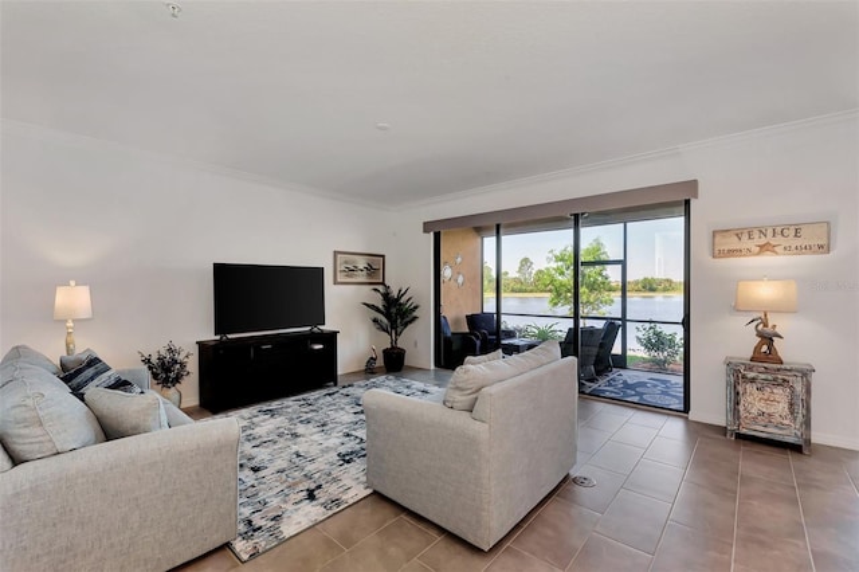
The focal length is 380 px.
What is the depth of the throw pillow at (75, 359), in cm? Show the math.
Edges: (59, 365), (97, 354)
Actual size ≈ 31.2 cm
Size in pixels = √((97 - 59)² + (365 - 354)²) = 40 px
Depth = focal length × actual size / size in pixels = 380 × 31.2 / 40 = 296.4 cm
